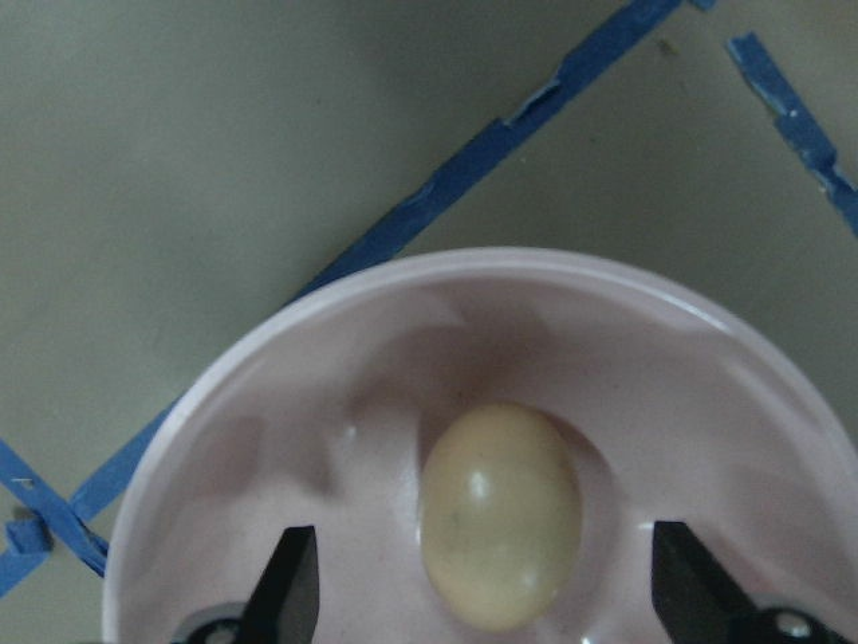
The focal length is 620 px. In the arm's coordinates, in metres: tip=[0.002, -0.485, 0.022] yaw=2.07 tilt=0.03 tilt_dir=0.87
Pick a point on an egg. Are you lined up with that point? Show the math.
Egg: pixel (499, 483)
Where the gripper would land: (480, 546)
Error right in the image ~ 0.003 m
Error up in the image ~ 0.022 m
Image right, in the arm's axes = (cos(yaw), sin(yaw)) = (cos(2.07), sin(2.07)) = (-0.479, 0.878)
Image up, in the arm's axes = (-sin(yaw), cos(yaw)) = (-0.878, -0.479)
Move = error right * image right + error up * image up = 0.003 * (-0.479, 0.878) + 0.022 * (-0.878, -0.479) = (-0.021, -0.008) m
New position = tip + move = (0.002, -0.485) + (-0.021, -0.008) = (-0.019, -0.493) m
Distance to move = sqrt((-0.021)**2 + (-0.008)**2) = 0.022 m
Lined up (within 0.02 m)? 0.022 >= 0.02, so no
